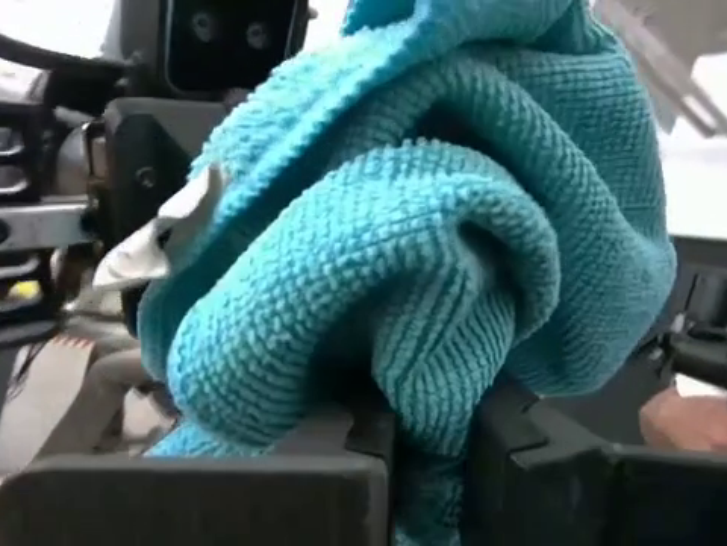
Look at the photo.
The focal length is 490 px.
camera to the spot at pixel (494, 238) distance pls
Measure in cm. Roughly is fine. 8
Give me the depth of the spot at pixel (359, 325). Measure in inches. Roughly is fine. 3
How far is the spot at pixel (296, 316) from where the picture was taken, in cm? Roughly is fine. 7
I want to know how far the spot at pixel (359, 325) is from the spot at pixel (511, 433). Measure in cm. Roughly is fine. 3
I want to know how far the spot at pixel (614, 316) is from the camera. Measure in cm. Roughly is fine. 10
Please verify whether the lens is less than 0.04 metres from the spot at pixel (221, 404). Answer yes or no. No
